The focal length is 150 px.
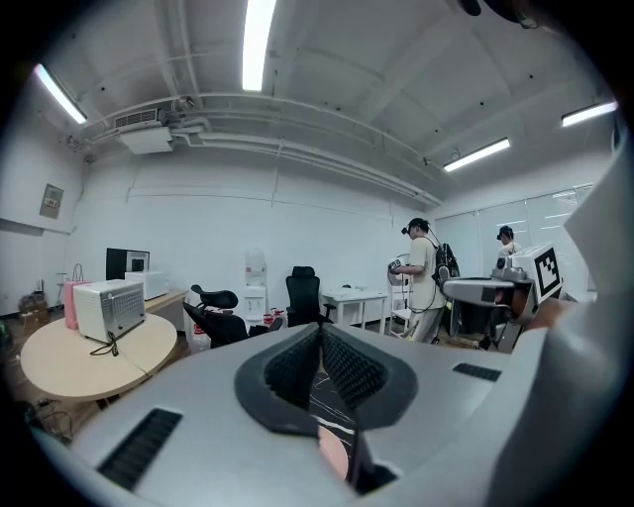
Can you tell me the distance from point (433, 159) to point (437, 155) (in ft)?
0.50

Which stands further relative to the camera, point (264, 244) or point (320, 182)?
point (320, 182)

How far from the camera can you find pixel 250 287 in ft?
5.92

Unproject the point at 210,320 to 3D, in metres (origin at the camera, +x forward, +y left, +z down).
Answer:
(0.751, 0.653, 0.413)

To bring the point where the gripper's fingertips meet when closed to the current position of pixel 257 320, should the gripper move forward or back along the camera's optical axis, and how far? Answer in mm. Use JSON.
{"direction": "forward", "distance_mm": 1626}

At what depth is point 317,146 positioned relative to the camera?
7.485 feet

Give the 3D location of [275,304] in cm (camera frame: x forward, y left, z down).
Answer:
(204.0, 60.0, 74.5)

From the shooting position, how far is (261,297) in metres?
1.79

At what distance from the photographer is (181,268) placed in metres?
1.63

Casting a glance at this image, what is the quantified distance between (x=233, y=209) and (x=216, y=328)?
5.588ft

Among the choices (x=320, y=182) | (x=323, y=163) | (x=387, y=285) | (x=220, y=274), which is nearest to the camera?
(x=220, y=274)

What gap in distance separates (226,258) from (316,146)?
2.34 metres

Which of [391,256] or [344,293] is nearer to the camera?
[344,293]

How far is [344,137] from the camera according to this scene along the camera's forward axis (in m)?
2.29

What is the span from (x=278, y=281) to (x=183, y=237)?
4.985ft

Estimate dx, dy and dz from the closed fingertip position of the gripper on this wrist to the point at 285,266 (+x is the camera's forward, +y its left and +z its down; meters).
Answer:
(2.031, 0.472, 0.152)

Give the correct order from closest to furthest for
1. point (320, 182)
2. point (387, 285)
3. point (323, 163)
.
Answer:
point (323, 163) → point (320, 182) → point (387, 285)

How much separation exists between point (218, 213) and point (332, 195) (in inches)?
73.30

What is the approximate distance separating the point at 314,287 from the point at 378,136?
307.5 centimetres

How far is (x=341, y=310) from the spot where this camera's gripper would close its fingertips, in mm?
1850

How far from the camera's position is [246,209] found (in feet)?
6.62

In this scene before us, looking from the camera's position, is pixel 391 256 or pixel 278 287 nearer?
pixel 278 287

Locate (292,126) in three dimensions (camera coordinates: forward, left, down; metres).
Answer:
(2.028, 0.414, -2.112)

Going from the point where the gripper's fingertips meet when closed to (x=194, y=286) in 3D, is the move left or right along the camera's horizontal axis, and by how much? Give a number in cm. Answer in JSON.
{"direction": "left", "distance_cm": 81.4}

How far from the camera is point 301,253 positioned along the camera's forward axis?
7.350ft

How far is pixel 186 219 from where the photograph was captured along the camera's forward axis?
1705mm

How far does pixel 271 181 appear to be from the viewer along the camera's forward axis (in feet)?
7.18
